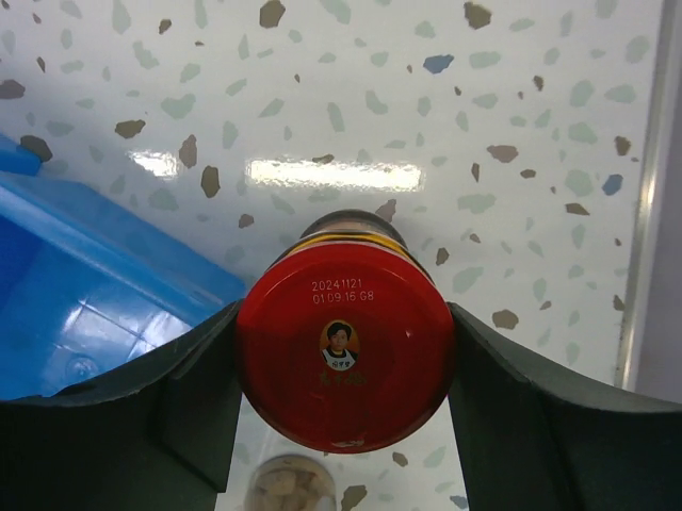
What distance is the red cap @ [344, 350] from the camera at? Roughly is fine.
12 cm.
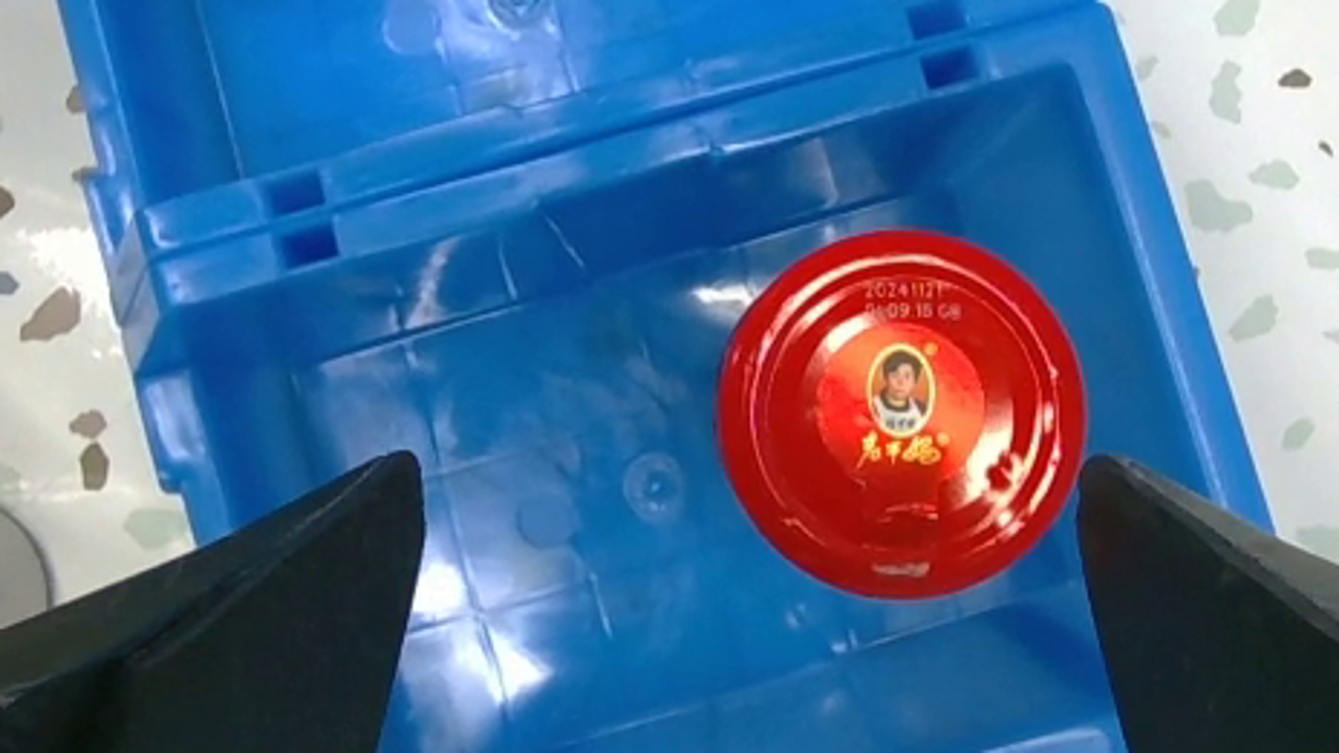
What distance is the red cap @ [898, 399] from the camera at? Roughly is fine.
20 cm.
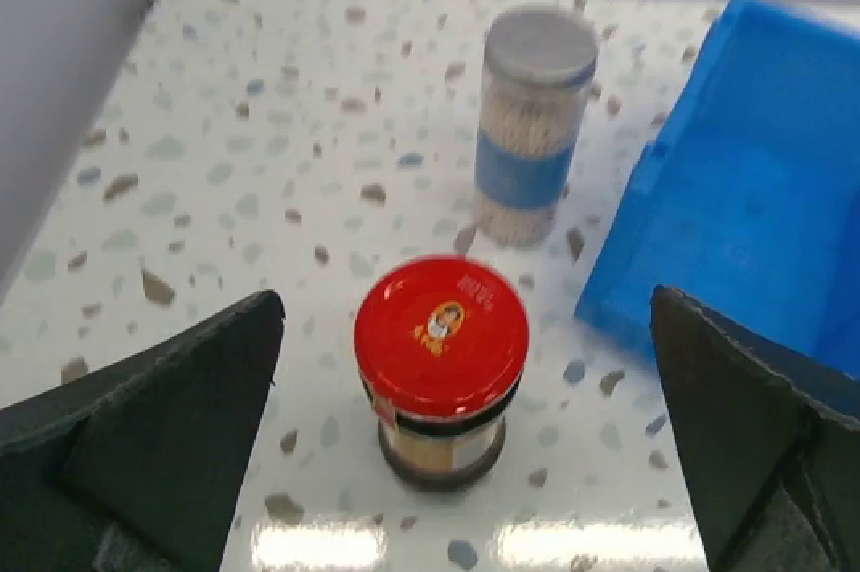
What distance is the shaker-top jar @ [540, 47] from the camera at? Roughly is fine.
31 cm.
